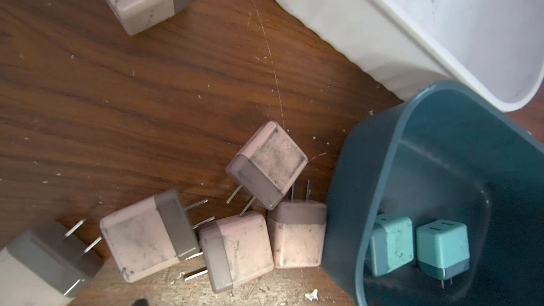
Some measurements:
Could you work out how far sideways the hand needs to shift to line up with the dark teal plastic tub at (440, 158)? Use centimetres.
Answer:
right by 19.0 cm
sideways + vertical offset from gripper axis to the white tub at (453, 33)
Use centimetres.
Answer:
right by 19.8 cm, up by 10.9 cm
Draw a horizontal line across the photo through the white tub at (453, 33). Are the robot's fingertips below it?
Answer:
yes
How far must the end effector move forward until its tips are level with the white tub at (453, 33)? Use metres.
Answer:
0.193 m
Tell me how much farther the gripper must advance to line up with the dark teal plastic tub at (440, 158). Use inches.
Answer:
5.7 in
